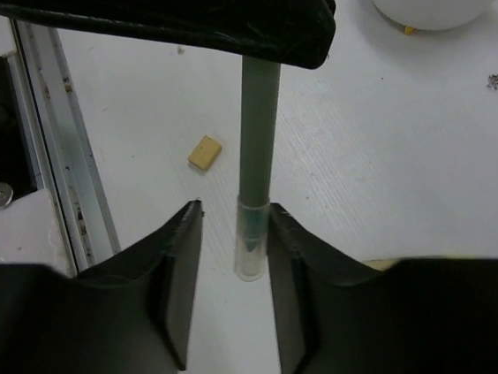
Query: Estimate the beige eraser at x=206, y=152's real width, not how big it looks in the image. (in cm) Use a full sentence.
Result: The beige eraser at x=206, y=152 is roughly 2.4 centimeters across.
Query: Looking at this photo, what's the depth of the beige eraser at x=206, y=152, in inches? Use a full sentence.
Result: The distance between the lens and the beige eraser at x=206, y=152 is 14.4 inches.
